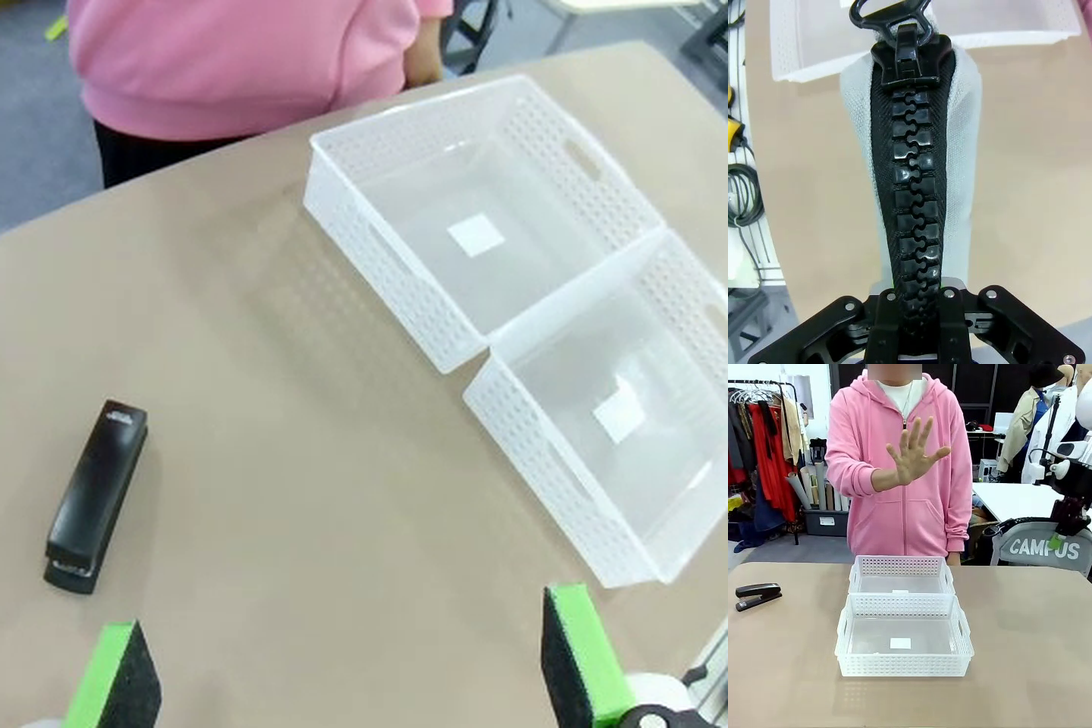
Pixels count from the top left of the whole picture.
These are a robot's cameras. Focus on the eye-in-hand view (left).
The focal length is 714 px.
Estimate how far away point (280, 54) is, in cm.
62.3
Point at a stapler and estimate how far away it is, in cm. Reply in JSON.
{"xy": [98, 494], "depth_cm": 40.2}
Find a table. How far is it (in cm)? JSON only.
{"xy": [310, 491], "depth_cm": 49.2}
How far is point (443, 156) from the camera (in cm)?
66.5
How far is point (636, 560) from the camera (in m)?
0.459
